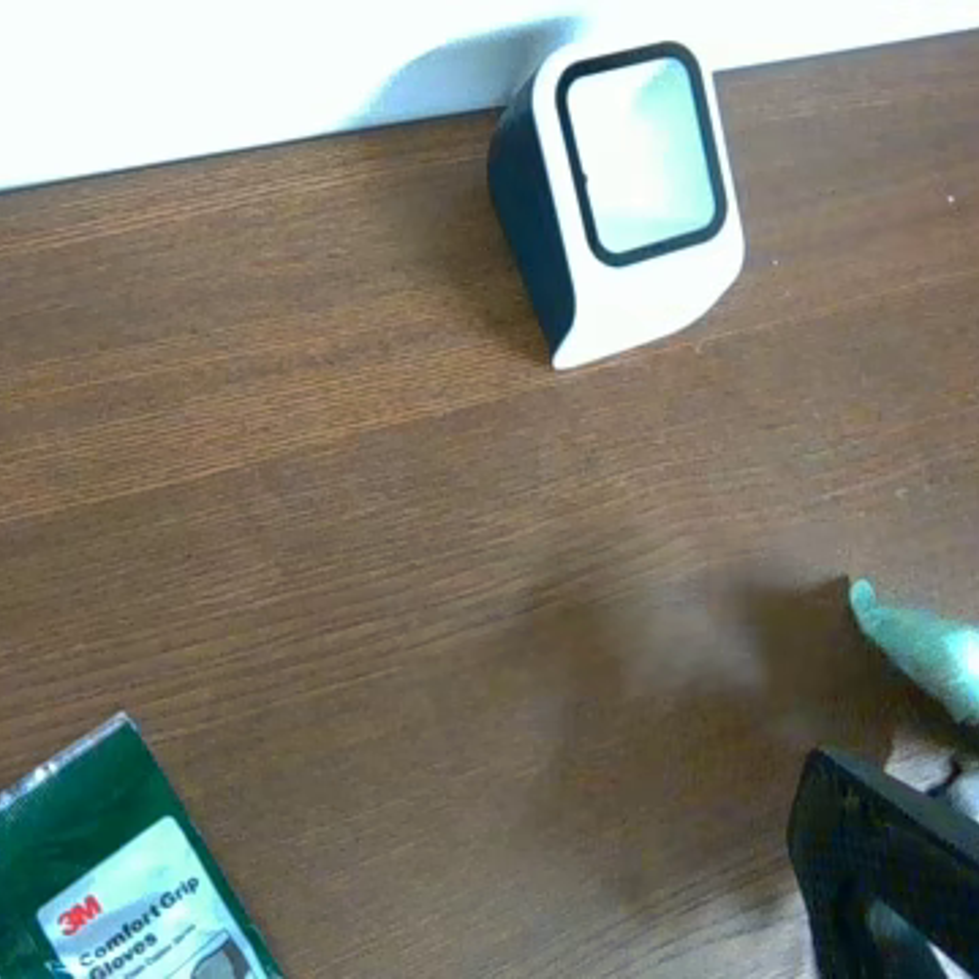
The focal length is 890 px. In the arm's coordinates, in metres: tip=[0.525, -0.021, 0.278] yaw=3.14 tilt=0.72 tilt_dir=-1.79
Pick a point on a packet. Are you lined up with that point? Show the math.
Packet: pixel (72, 887)
Spot straight below the gripper: (232, 730)
Error right in the picture ≈ -0.059 m
Error up in the picture ≈ -0.059 m
Picture right, in the arm's axes = (cos(yaw), sin(yaw)) = (cos(3.14), sin(3.14)) = (-1.000, 0.002)
Picture up, in the arm's axes = (-sin(yaw), cos(yaw)) = (-0.002, -1.000)
Move = error right × picture right + error up × picture up = -0.059 × (-1.000, 0.002) + (-0.059) × (-0.002, -1.000) = (0.059, 0.059) m
Target = tip + move = (0.525, -0.021) + (0.059, 0.059) = (0.584, 0.038) m
Distance to move = √(0.059² + 0.059²) = 0.083 m
Lined up (within 0.02 m)? 0.083 ≥ 0.02, so no
